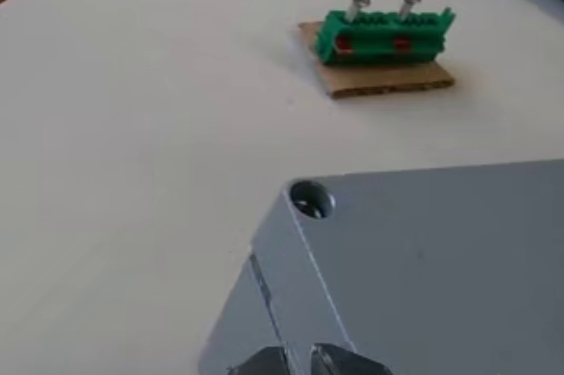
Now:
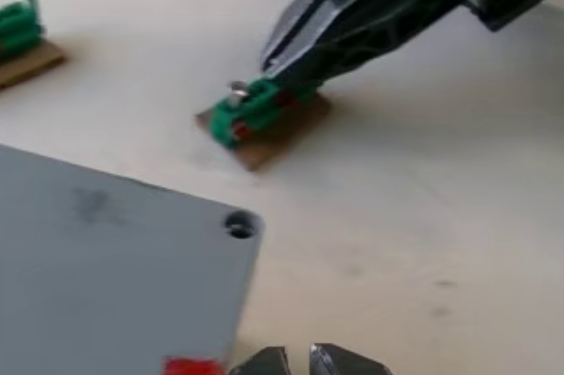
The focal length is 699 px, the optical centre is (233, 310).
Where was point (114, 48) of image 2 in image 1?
[492, 90]
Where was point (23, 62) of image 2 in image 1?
[417, 73]
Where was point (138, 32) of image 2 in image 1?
[515, 83]
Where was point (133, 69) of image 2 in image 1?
[511, 117]
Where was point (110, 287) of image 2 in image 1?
out of view
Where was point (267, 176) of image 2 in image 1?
out of view
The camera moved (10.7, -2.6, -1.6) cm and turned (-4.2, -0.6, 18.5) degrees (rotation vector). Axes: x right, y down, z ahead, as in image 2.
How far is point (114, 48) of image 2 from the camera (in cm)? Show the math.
Same point in image 1: (492, 90)
Lens distortion: small
With the camera's turn undone = (492, 90) rotated by (4.2, 0.6, -18.5) degrees = (414, -43)
Parallax in x = 414 - 114 = 300 px
Pixels from centre = 414 - 233 = 181 px
Depth = (focal length * move right - pixels from centre * move ahead) / parallax = (699 * 10.7 - 181 * (-1.6)) / 300 = (7479.3 - (-289.6)) / 300 = 7768.9 / 300 = 25.9 cm
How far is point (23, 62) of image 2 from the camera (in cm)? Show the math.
Same point in image 1: (417, 73)
Lens distortion: small
With the camera's turn undone = (417, 73) rotated by (4.2, 0.6, -18.5) degrees = (335, -35)
Parallax in x = 335 - 23 = 312 px
Pixels from centre = 335 - 233 = 102 px
Depth = (focal length * move right - pixels from centre * move ahead) / parallax = (699 * 10.7 - 102 * (-1.6)) / 312 = (7479.3 - (-163.2)) / 312 = 7642.5 / 312 = 24.5 cm
